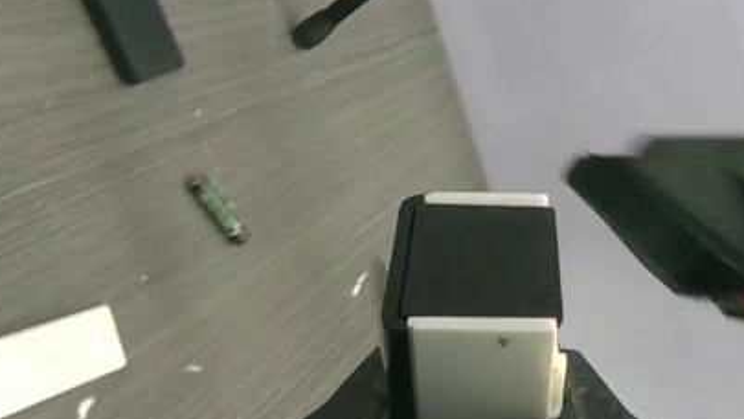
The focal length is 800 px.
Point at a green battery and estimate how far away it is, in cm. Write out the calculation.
Location: (214, 201)
Edge pixels: (192, 177), (245, 241)
Span in pixels = √((245 − 192)² + (241 − 177)²) = 83 px
Physical span ≈ 4.4 cm
Distance = focal length × physical span ÷ span in pixels = 800 × 4.4 ÷ 83 = 42.4 cm
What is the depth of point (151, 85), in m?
0.40
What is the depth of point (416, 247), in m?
0.11
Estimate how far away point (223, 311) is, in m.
0.42
